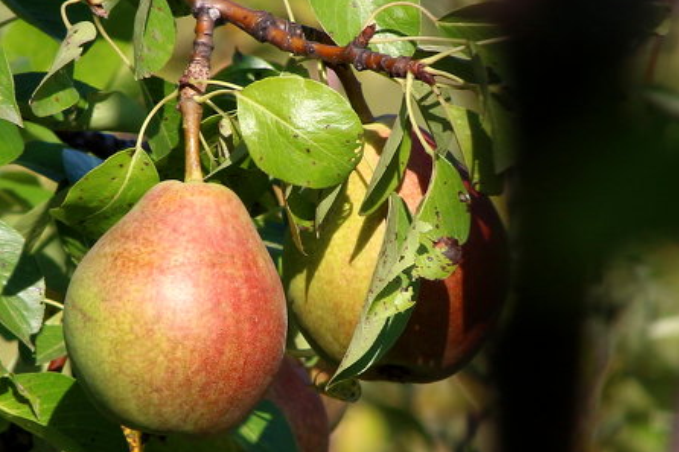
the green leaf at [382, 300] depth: 0.612 meters
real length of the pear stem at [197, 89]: 0.054 meters
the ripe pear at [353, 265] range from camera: 0.663 meters
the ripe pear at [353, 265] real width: 0.071 meters
